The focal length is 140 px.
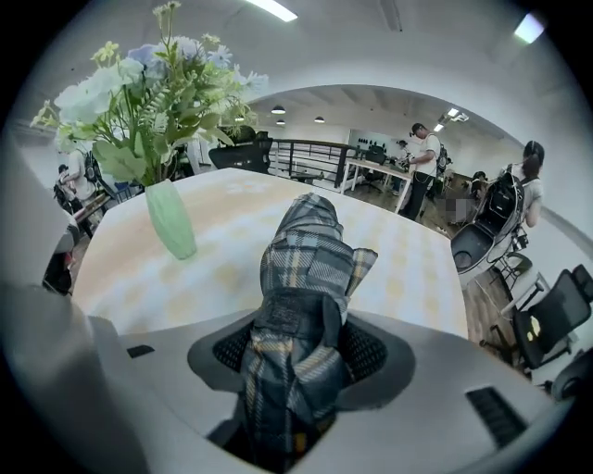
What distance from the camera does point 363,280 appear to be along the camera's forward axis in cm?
20.2

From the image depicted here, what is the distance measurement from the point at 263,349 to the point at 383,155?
369.2cm

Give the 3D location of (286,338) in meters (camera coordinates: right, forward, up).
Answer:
(-0.006, 0.066, -0.054)

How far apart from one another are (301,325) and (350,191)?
11.610 feet

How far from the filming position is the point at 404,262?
240 mm

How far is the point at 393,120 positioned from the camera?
2.773m

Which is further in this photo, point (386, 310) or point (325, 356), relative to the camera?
point (386, 310)

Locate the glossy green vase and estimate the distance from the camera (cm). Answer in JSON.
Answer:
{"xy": [171, 219], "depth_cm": 16.5}

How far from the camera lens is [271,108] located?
3651 mm

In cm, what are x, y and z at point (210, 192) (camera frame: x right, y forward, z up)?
(-33.6, 47.3, 17.4)

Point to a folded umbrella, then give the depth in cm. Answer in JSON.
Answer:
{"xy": [298, 296], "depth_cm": 7.6}

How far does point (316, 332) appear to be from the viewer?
6.9cm

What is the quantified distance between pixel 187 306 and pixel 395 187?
4.487 m

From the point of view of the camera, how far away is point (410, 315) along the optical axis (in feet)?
0.500

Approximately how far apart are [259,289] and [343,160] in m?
3.188

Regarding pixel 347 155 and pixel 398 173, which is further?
pixel 347 155

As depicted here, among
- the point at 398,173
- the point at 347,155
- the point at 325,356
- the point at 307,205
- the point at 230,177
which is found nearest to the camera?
the point at 325,356

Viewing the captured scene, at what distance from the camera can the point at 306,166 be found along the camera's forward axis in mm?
3583

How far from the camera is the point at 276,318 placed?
0.071m
